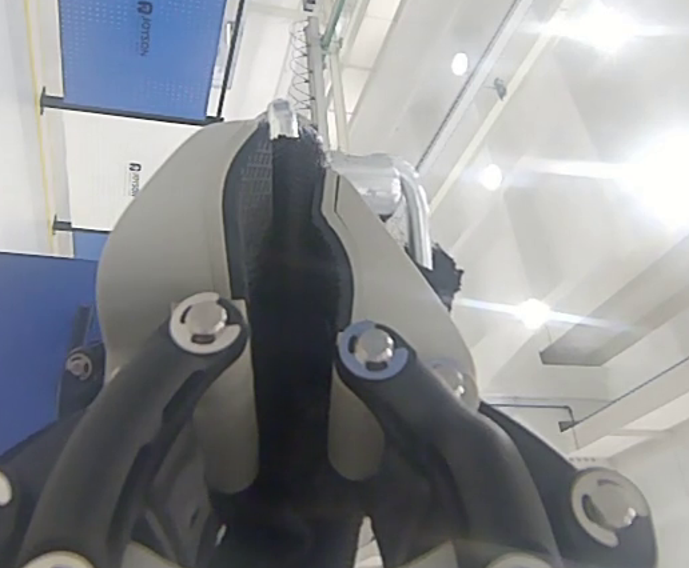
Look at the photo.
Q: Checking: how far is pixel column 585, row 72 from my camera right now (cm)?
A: 483.9
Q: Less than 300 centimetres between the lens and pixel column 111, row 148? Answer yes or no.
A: No
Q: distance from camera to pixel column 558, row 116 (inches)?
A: 202.4
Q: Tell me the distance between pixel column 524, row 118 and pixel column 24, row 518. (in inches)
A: 226.9
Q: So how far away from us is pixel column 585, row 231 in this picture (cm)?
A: 525.4
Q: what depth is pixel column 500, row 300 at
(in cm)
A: 605.4
